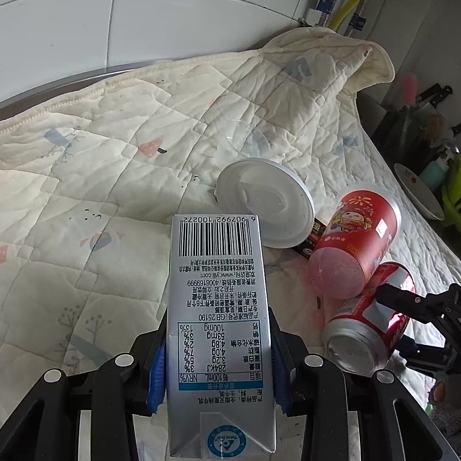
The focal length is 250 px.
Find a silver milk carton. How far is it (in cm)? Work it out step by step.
Location: (220, 325)
Endpoints: (166, 337), (270, 336)
Size in the image = sqrt((270 - 166)**2 + (337 - 336)**2) = 104 px
Actual size ~ 4.0 cm
Distance from the camera = focal length * actual size / size in the image = 250 * 4.0 / 104 = 9.6 cm
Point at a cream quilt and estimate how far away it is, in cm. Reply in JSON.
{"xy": [57, 192], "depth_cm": 21.4}
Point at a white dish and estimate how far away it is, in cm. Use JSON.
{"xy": [418, 190], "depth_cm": 48.4}
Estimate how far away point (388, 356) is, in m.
0.14
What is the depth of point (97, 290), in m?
0.18
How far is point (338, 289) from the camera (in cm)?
19.2
